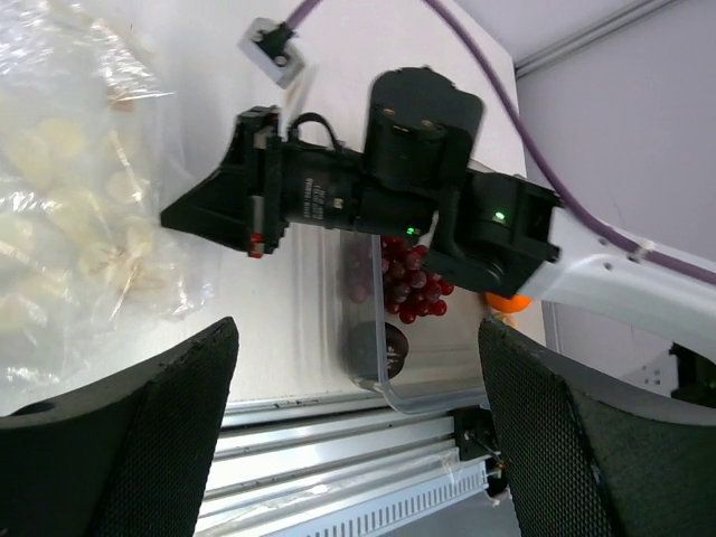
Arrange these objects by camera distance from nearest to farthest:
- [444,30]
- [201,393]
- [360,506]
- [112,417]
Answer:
[112,417], [201,393], [360,506], [444,30]

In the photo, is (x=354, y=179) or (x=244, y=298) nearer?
(x=354, y=179)

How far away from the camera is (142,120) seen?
0.363m

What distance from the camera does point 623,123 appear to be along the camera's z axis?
34.35 inches

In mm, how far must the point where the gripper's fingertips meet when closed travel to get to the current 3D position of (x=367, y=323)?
293

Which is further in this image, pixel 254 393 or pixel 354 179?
pixel 254 393

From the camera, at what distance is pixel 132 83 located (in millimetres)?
361

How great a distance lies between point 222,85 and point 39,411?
41.6 centimetres

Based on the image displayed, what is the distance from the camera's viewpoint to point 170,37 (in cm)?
39.4

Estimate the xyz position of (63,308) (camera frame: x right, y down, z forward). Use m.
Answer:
(-0.209, 0.030, 0.302)

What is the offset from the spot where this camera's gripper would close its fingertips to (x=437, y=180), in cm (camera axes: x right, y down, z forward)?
(4.9, -7.0, 11.5)

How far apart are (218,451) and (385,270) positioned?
0.807ft

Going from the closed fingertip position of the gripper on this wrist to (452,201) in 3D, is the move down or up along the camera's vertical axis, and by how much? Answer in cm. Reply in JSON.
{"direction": "up", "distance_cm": 5.6}

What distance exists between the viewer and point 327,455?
17.32 inches

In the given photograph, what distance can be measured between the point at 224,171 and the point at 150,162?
106 mm

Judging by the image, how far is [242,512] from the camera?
1.200ft

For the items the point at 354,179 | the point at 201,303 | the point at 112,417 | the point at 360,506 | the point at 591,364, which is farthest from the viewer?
the point at 591,364

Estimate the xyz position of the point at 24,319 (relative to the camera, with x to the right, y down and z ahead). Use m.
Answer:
(-0.224, 0.036, 0.286)

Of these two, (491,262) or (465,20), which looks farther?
(465,20)

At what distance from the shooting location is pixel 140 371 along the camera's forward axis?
94mm

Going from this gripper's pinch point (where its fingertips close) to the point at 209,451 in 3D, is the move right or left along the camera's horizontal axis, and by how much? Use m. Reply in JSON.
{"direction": "left", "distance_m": 0.040}

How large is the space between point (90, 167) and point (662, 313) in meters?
0.428

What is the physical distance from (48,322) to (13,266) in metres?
0.043

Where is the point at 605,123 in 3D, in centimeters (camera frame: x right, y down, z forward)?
(51.3, -29.6, 89.7)

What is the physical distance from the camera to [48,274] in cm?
29.9

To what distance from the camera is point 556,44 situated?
97.3cm

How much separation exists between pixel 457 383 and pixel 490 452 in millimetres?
111
